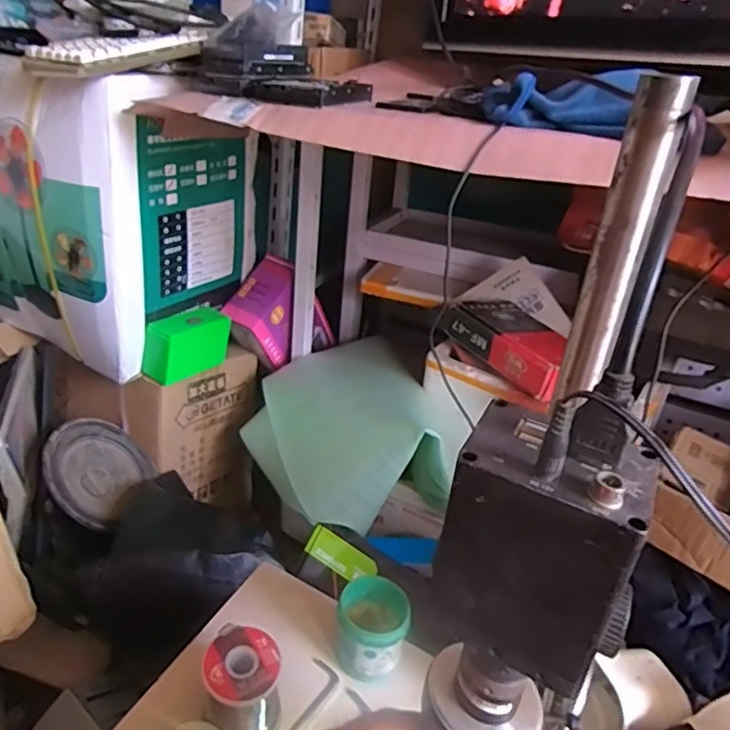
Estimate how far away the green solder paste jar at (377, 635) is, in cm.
52.4
